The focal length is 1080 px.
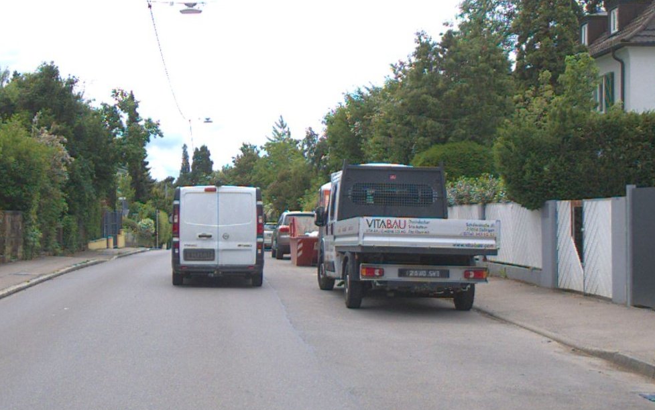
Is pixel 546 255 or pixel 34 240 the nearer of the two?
pixel 546 255

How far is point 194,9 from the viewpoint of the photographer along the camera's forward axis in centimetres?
2604

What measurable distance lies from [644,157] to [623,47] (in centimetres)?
1872

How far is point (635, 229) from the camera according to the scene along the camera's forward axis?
53.5ft

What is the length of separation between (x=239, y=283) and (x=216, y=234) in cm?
133

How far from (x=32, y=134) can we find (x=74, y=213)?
26.1 ft

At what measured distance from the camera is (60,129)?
43151 mm

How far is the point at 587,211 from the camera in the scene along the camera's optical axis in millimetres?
18375

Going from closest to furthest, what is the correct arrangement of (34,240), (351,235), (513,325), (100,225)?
1. (513,325)
2. (351,235)
3. (34,240)
4. (100,225)

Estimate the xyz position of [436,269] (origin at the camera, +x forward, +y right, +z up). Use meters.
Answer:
(16.51, 1.63, -0.92)

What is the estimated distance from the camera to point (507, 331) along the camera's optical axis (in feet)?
45.8

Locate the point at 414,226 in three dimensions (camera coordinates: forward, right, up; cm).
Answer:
(1607, 127, -30)

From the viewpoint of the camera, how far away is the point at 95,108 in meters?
46.8

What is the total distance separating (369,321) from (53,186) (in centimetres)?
2289

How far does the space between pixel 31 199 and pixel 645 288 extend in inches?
822

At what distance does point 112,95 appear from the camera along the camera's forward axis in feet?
153

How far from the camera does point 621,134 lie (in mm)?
20453

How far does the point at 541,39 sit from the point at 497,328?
25.4 meters

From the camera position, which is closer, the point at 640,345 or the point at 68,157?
the point at 640,345

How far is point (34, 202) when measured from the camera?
107ft

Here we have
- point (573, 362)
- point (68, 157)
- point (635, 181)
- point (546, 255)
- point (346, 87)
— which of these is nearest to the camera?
point (573, 362)

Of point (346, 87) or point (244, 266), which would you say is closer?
point (244, 266)

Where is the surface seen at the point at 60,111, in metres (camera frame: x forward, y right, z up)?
(43.90, -10.97, 3.69)
